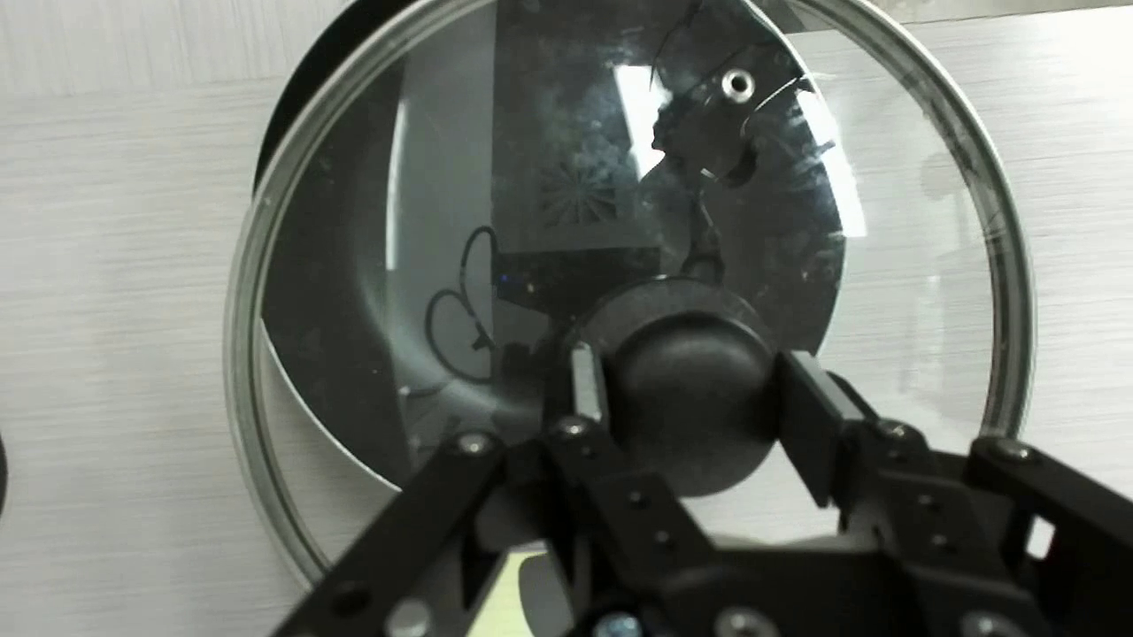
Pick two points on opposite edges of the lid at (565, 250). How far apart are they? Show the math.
Physical span: about 24.5 cm
Edge pixels: (229, 318), (998, 164)
Span in pixels = sqrt((998 - 229)^2 + (318 - 164)^2) = 784 px
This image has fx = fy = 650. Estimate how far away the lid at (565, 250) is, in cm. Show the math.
Distance = focal length * physical span / span in pixels = 650 * 24.5 / 784 = 20.3 cm
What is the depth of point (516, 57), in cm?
19.5
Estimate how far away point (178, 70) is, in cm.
36.2
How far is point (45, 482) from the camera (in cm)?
39.7
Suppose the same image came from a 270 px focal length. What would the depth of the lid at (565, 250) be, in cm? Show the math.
Distance = focal length * physical span / span in pixels = 270 * 24.5 / 784 = 8.4 cm
